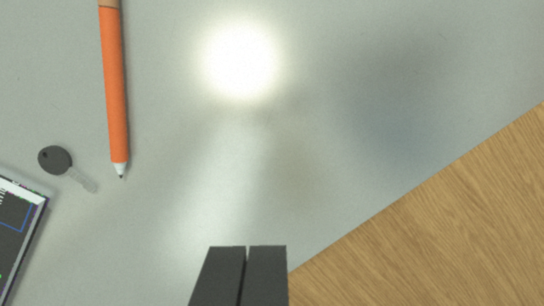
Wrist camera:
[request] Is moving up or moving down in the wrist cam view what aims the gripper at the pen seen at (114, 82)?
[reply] Up.
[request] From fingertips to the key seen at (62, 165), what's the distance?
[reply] 18 cm.
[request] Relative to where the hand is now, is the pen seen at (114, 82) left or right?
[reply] Left.
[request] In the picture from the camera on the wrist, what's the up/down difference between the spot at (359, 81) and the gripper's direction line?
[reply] Up: 5 cm.
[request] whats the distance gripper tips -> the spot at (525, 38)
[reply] 22 cm.
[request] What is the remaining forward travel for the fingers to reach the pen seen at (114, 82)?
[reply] 11 cm.
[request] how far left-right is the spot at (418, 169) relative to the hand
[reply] Right: 11 cm.
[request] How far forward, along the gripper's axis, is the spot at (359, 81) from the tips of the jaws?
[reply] 12 cm.
